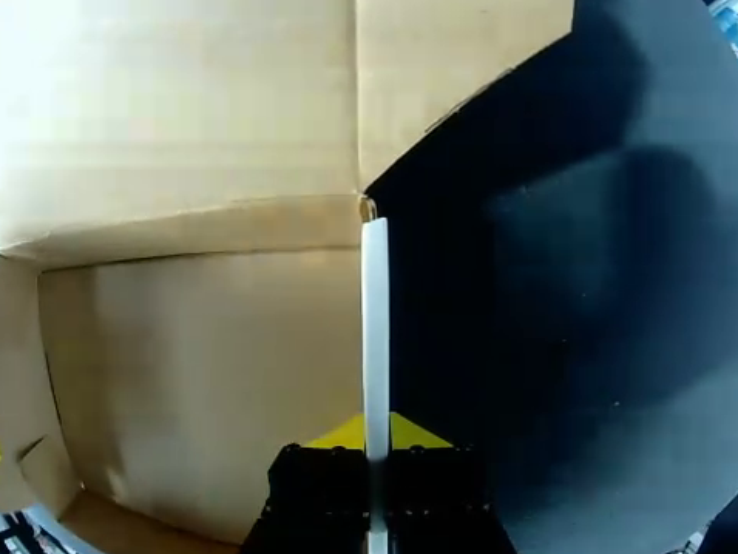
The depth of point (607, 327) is 0.110 m.
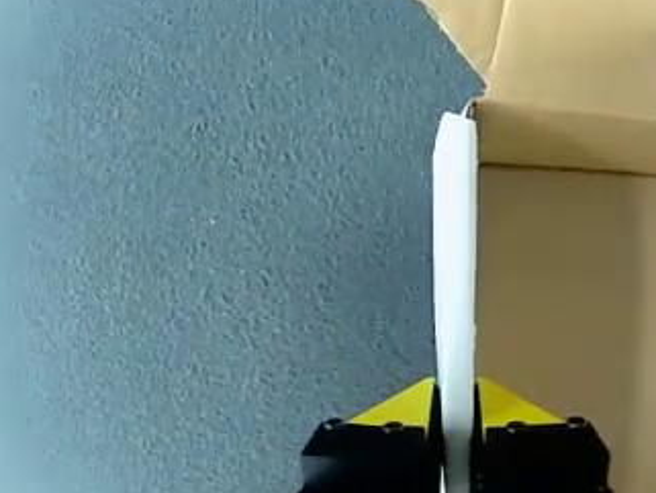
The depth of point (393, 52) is 0.118 m.
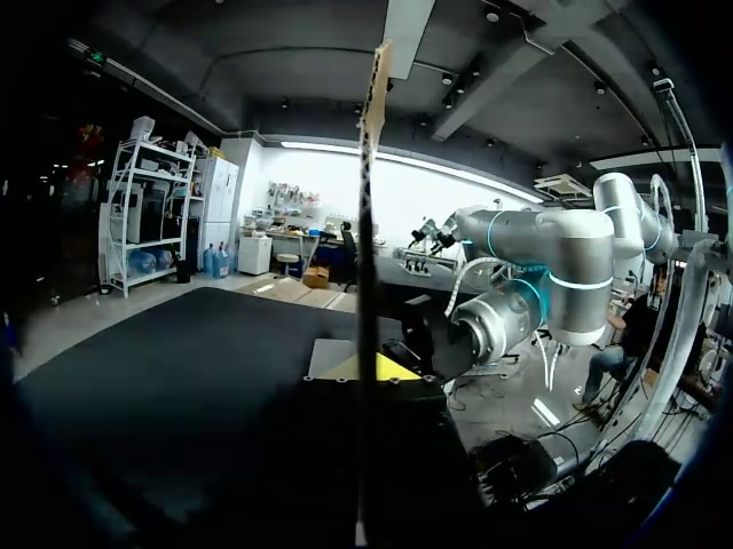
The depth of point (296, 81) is 3.084 m.
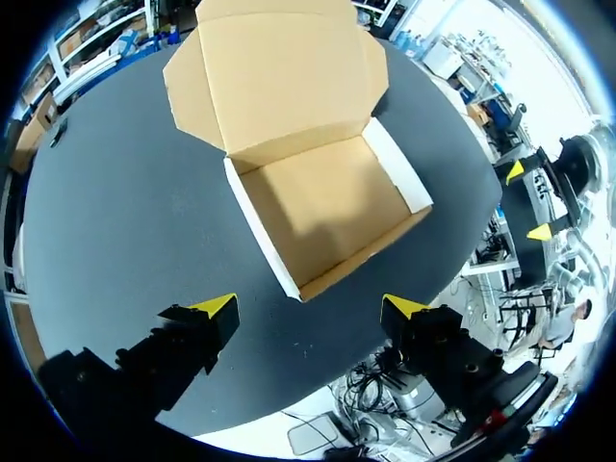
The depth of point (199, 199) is 0.189 m.
